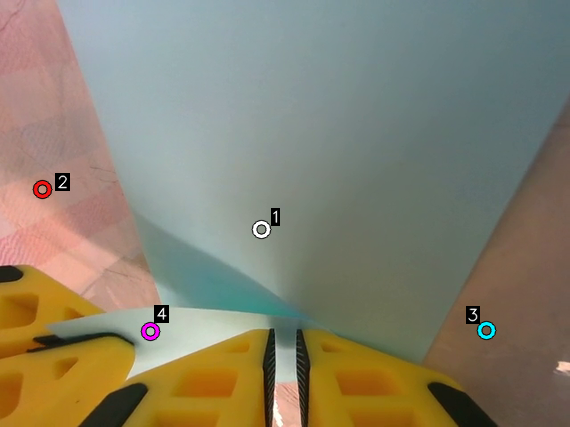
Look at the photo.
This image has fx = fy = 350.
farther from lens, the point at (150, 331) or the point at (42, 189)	the point at (42, 189)
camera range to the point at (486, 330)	6.0 cm
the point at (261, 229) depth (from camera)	8.3 cm
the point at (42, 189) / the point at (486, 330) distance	19.2 cm
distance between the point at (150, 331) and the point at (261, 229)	5.3 cm
